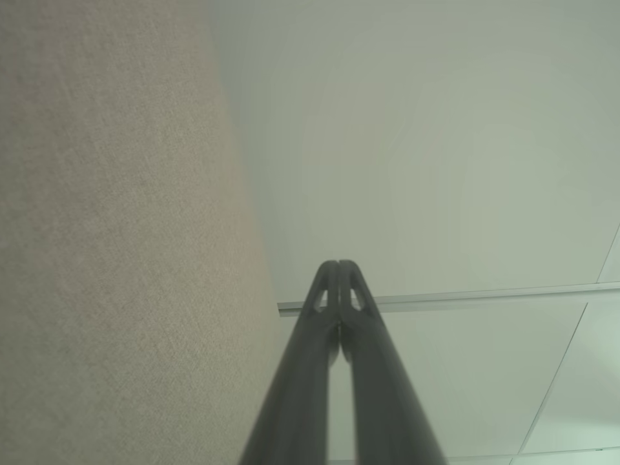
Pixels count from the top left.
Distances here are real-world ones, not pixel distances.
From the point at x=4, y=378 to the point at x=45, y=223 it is 6.5 cm.
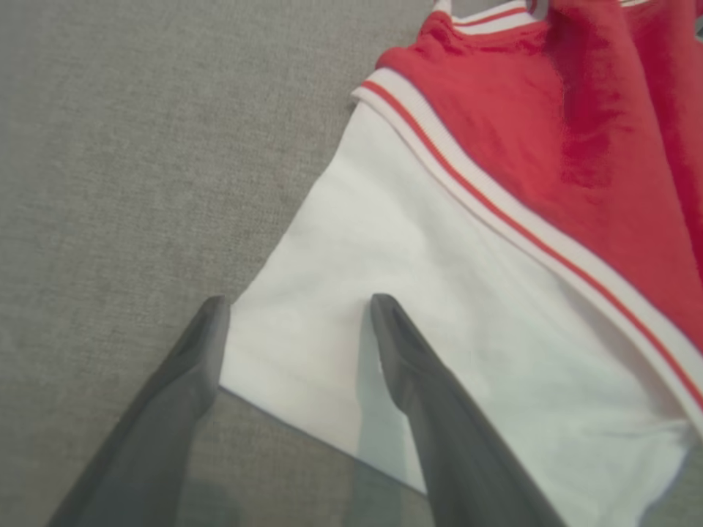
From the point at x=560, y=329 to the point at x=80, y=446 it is 13.6 cm.
